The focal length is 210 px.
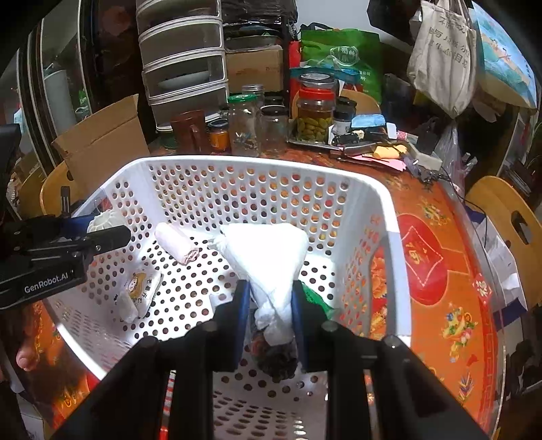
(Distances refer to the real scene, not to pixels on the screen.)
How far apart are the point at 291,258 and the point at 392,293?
0.218 feet

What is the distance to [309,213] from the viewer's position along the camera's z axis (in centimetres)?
21.4

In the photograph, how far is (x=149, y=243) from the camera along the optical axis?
0.28m

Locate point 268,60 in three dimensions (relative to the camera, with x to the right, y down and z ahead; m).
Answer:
(0.002, -0.701, 0.635)

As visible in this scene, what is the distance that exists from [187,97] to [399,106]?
0.91 m

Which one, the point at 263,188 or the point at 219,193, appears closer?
the point at 263,188

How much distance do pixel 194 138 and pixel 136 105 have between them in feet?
0.66

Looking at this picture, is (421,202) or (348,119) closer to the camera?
(421,202)

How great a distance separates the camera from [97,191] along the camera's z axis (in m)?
0.18

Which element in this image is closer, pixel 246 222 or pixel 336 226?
pixel 336 226

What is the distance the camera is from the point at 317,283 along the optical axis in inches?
8.90

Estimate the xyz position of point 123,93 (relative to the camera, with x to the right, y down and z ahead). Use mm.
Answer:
(-741, -708, 686)

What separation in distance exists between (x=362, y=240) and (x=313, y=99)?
1.249 feet

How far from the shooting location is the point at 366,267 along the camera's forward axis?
15.5 centimetres

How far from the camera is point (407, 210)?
31.9cm

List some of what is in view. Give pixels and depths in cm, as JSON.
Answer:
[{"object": "rolled pale pink cloth", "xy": [177, 245], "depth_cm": 24.2}, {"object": "basket", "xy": [382, 200], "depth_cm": 14.6}, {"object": "dark packet", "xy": [277, 362], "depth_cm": 13.6}, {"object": "tissue packet", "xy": [142, 287], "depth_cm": 21.8}, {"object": "white bag", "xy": [267, 250], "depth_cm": 13.5}]

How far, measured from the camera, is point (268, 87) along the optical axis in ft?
2.43

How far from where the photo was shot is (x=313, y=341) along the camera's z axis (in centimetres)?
7.3
